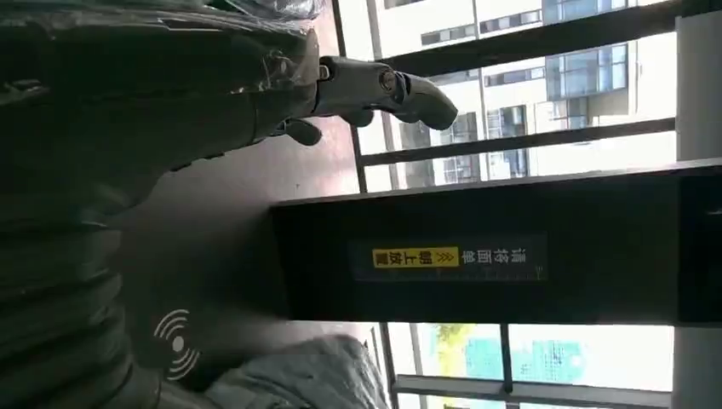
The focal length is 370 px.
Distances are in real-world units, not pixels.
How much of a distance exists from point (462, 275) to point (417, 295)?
5.5 cm

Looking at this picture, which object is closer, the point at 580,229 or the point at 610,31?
the point at 580,229

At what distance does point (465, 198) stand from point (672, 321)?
0.701 ft

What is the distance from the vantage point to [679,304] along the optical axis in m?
0.319

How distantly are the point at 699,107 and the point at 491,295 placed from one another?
63.39 inches

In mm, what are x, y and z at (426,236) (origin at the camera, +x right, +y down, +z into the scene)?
(62, 32, 384)

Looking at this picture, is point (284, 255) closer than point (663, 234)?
No

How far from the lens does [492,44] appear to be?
5.512 ft

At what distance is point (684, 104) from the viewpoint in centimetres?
140.6

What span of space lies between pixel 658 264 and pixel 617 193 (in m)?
0.072

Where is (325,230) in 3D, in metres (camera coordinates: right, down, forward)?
(-0.049, 0.028, 0.422)

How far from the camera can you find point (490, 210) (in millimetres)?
359

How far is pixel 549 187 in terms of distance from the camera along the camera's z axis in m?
0.338

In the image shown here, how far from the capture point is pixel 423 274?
0.393m

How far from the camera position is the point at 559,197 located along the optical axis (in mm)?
337

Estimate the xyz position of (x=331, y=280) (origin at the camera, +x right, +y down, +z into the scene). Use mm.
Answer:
(-43, 88, 431)

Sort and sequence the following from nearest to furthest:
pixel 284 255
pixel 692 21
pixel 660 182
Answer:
1. pixel 660 182
2. pixel 284 255
3. pixel 692 21

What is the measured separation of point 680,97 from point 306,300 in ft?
5.599

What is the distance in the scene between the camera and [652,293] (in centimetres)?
32.5

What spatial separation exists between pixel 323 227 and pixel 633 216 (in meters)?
0.306

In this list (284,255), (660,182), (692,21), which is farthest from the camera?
(692,21)

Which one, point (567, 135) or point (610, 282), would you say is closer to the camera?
point (610, 282)

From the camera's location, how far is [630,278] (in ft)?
1.077
